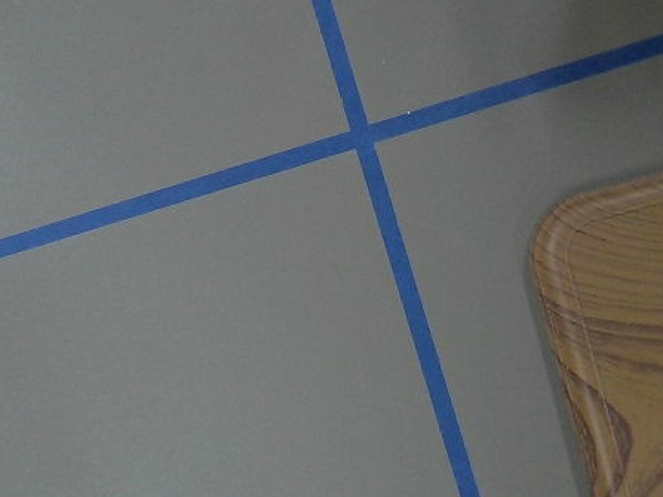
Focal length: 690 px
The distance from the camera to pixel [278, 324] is 14.5 inches.
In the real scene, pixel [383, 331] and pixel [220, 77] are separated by 6.3 inches, point to point.
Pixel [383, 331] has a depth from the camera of 14.4 inches.
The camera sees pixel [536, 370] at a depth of 14.4 inches.
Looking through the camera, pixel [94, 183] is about 14.5 inches away.
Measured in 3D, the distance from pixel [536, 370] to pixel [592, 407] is 1.3 inches.
